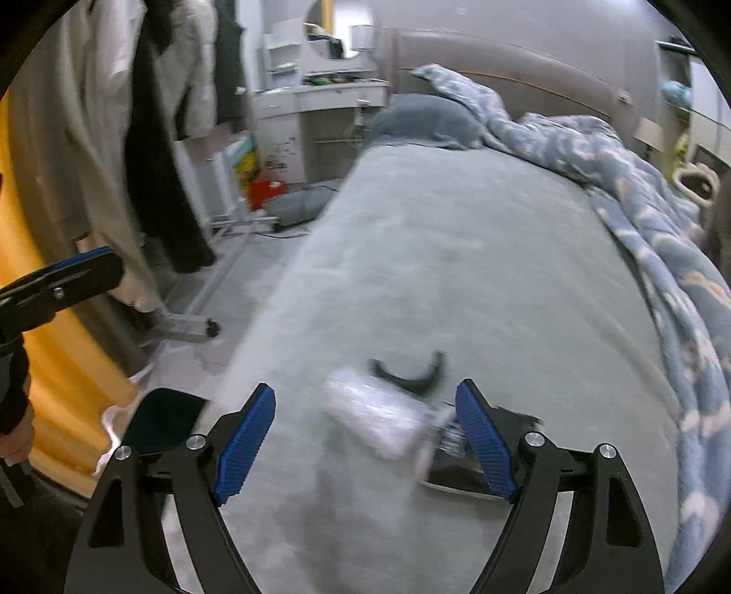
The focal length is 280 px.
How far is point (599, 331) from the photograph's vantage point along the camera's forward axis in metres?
0.20

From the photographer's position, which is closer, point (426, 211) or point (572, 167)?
point (426, 211)

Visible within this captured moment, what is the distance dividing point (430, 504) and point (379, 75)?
70.72 inches

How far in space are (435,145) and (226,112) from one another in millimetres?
745

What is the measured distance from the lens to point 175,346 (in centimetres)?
77.5

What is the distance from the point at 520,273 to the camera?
10.71 inches

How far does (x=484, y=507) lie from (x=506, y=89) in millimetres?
1743

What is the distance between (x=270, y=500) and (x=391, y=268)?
0.23m

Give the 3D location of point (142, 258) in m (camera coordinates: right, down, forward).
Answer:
(-0.517, -0.114, 0.495)

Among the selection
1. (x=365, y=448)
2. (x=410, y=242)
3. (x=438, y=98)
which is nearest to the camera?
(x=365, y=448)

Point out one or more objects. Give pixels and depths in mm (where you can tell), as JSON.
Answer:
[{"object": "bed", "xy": [457, 274], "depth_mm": 272}, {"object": "clear plastic wrapper", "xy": [375, 418]}]

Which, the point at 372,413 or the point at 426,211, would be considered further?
the point at 426,211

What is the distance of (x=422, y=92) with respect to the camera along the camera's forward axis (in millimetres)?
1060

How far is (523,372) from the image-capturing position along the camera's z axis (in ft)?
0.60

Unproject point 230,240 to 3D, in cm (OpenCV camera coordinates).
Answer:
(-64.4, -32.2, 120.4)

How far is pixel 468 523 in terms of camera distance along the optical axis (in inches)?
4.47

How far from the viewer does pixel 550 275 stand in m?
0.27

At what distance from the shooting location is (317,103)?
1183 millimetres
